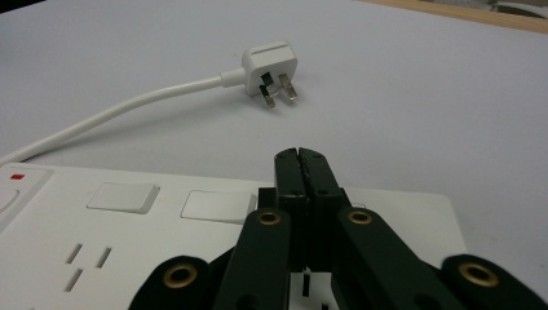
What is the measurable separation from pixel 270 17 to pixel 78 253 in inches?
11.54

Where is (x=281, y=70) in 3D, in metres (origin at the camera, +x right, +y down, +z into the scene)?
(0.005, -0.058, 0.193)

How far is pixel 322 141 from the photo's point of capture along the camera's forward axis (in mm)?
172

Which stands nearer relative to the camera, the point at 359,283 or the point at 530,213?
the point at 359,283

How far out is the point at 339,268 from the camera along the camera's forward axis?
7.0 cm

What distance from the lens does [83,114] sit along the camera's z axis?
21.0 cm

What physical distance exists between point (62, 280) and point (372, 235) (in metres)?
0.107

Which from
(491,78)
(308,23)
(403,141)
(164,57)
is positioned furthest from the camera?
(308,23)

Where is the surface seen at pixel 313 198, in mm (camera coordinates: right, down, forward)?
(11, 12, 76)

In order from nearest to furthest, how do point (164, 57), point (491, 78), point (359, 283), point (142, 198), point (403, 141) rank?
point (359, 283) → point (142, 198) → point (403, 141) → point (491, 78) → point (164, 57)

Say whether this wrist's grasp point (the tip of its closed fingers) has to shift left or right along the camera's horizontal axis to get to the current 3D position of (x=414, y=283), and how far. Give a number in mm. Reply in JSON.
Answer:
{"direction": "right", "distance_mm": 16}

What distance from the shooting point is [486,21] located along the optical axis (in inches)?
12.27

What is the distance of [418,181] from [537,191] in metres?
0.055

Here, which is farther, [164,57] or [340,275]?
[164,57]

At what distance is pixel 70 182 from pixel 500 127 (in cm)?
23.9

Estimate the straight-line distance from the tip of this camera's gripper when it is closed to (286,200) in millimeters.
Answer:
36

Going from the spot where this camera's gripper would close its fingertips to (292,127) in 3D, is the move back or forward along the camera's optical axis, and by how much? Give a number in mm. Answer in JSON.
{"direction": "forward", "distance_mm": 71}

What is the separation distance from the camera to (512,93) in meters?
0.192

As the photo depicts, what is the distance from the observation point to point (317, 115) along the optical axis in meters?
0.190

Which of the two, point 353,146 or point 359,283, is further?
point 353,146

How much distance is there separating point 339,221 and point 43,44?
39.0cm

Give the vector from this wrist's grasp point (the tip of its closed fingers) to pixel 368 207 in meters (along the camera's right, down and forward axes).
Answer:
(0.028, 0.014, -0.004)

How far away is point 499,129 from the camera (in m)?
0.168

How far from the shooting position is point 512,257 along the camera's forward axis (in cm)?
11.7

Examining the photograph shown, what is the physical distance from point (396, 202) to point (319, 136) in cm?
7.3

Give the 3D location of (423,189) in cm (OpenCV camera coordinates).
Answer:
(7.7, 1.8, 14.3)

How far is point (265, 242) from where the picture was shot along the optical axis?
2.41 inches
